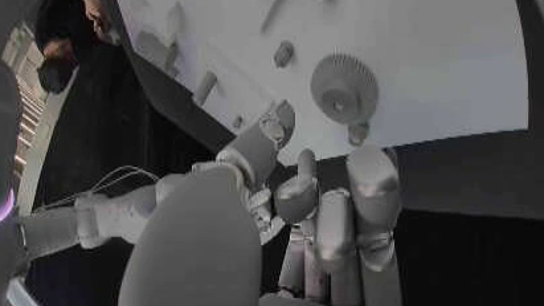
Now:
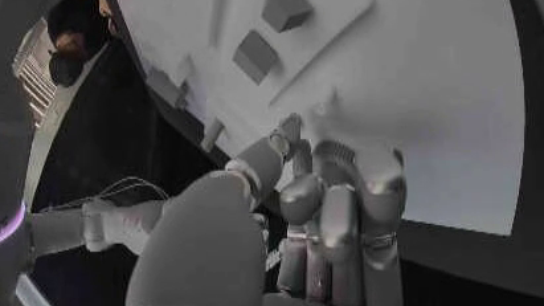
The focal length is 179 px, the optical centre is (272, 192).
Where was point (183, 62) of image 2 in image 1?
[172, 9]
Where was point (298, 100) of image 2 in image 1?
[292, 12]
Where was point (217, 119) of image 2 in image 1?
[208, 71]
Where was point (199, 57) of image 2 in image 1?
[188, 0]
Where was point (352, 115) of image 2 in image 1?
[351, 13]
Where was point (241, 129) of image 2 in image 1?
[233, 76]
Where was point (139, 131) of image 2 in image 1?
[132, 132]
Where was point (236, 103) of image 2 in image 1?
[227, 44]
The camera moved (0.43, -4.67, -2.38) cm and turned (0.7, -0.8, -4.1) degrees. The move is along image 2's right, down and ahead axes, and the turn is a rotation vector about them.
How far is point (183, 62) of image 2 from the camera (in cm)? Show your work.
In image 1: (172, 9)
Lens distortion: too large to triangulate
Depth by eye ≈ 16.1 cm
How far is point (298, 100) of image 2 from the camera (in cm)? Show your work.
In image 1: (292, 12)
Lens distortion: too large to triangulate
Depth by eye ≈ 13.3 cm
